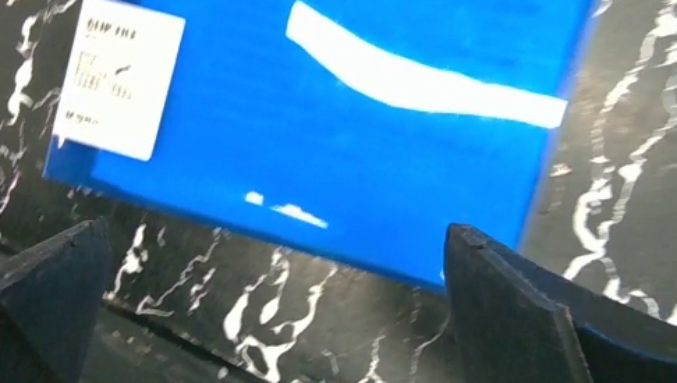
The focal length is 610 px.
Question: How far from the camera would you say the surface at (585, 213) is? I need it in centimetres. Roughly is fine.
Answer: I'd say 30 centimetres.

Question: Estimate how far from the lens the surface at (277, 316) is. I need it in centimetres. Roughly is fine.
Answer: It's roughly 32 centimetres from the lens.

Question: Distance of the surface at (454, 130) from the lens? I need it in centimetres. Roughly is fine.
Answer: 30 centimetres or so.

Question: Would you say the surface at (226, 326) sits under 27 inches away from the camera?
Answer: yes

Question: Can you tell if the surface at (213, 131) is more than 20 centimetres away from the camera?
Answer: yes

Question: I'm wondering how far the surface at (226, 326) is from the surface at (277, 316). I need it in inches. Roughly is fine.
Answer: About 1 inch apart.

